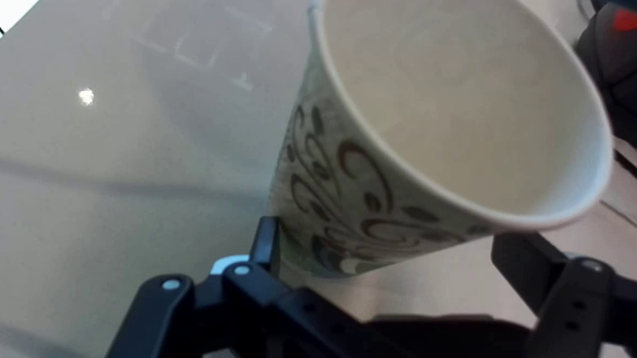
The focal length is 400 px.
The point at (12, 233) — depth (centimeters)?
15.1
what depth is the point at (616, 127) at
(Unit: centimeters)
31.7
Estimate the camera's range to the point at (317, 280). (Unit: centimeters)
18.4
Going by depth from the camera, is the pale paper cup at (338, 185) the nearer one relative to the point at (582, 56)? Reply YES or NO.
YES
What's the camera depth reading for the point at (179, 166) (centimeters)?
18.6
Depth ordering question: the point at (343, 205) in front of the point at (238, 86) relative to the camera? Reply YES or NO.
YES
